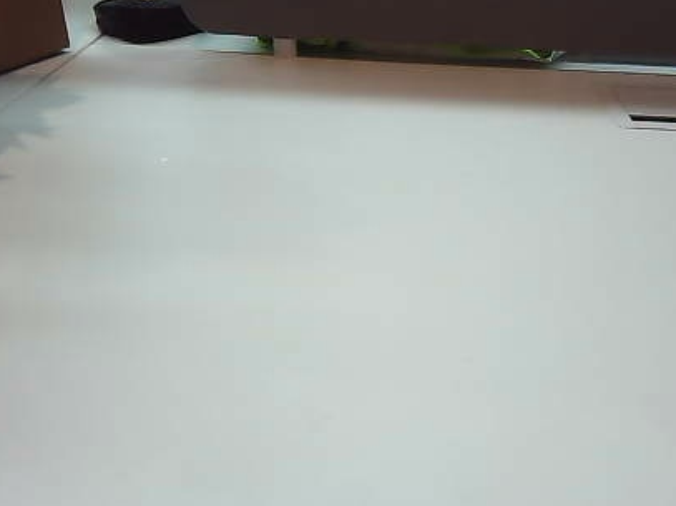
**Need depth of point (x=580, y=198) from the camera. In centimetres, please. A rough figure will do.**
50 cm

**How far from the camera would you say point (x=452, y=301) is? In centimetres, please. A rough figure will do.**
40 cm

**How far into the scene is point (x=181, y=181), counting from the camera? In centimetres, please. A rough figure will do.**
51 cm

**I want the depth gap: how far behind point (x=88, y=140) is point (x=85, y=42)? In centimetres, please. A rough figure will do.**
22 cm

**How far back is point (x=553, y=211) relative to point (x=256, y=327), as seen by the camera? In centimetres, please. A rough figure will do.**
11 cm

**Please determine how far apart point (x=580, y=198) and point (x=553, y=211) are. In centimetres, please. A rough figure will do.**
3 cm

